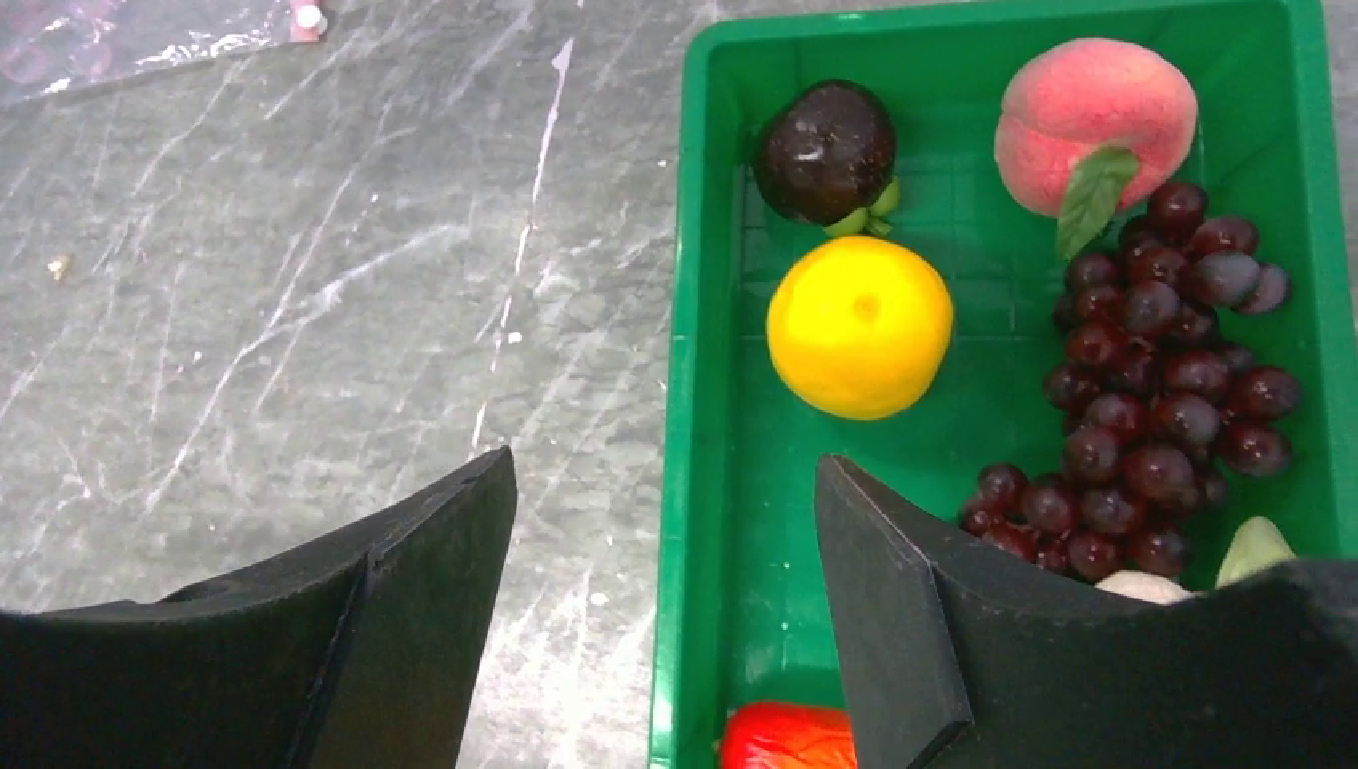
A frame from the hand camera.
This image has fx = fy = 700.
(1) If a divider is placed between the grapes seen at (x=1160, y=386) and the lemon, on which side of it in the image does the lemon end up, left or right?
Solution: left
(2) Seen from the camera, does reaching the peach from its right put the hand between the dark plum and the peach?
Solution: no
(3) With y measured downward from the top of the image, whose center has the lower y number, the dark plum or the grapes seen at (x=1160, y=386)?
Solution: the dark plum
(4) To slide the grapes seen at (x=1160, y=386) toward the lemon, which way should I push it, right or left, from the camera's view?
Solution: left
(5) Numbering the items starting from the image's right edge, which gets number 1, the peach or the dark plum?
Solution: the peach
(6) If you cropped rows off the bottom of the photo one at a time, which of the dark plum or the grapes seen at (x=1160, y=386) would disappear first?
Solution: the grapes
